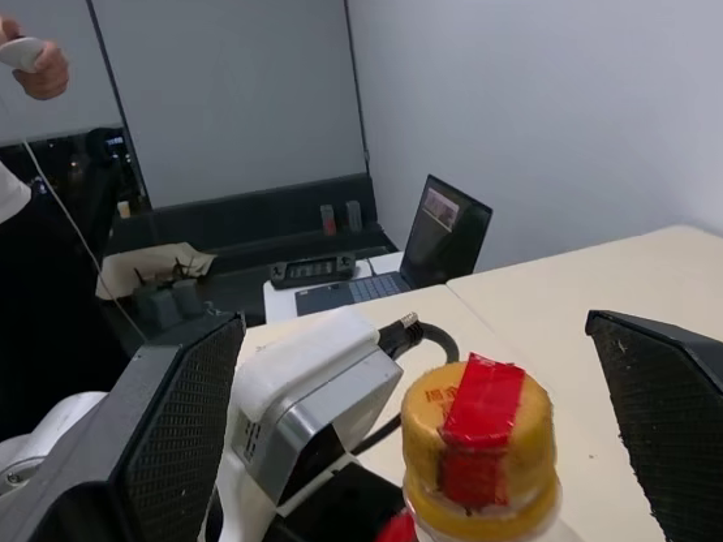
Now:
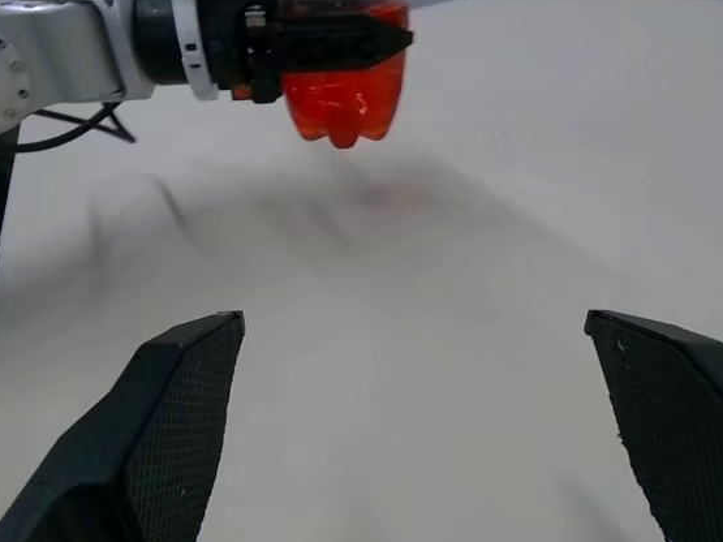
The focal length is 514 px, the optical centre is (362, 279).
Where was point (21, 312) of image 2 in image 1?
out of view
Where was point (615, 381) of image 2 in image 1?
on the gripper
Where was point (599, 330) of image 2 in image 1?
on the gripper
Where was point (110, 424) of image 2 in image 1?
on the gripper
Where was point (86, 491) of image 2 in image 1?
on the gripper
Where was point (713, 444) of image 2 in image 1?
on the gripper
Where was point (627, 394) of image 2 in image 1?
on the gripper
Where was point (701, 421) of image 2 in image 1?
on the gripper
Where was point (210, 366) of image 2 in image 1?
on the gripper
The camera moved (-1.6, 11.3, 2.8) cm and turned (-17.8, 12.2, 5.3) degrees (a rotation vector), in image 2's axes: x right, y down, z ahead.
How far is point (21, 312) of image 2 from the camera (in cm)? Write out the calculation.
In image 1: out of view, so can't triangulate
Estimated depth ~ 30.9 cm
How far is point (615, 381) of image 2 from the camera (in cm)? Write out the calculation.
In image 1: it moves with the camera, so can't triangulate
Estimated depth ~ 9.4 cm
